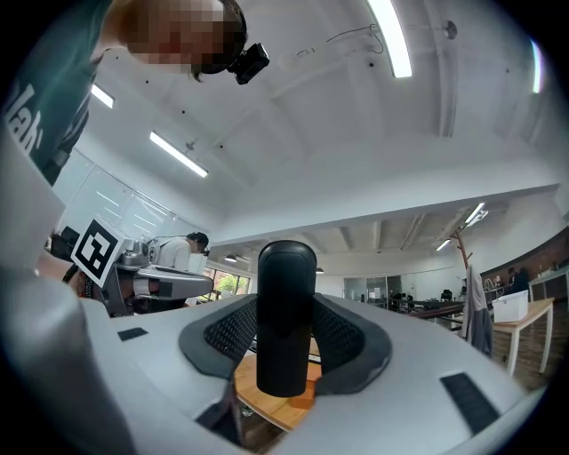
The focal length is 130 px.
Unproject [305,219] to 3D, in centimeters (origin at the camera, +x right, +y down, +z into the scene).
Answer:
(29.7, -11.9, 196.0)

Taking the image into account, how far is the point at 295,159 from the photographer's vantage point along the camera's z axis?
8.741 ft

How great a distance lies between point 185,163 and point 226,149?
108.6 cm

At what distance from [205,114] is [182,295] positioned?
3048 mm

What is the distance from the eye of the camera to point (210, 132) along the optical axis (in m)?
2.139

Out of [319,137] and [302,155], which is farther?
[302,155]

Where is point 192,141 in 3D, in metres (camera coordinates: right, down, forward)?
(-1.357, -1.264, 1.526)

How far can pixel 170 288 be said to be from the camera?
0.125m

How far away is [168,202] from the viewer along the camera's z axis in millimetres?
2364

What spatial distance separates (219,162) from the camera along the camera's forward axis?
2.656 meters

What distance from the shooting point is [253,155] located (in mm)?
2667

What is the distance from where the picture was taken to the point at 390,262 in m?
5.100

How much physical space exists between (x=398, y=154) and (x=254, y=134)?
2.501m

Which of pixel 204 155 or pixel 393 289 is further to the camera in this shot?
pixel 393 289

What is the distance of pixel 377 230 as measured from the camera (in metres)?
4.156

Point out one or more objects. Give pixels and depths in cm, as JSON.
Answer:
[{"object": "remote control", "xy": [285, 319], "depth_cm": 9.1}]

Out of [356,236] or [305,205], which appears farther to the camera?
[356,236]

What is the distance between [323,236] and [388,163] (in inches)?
166.29
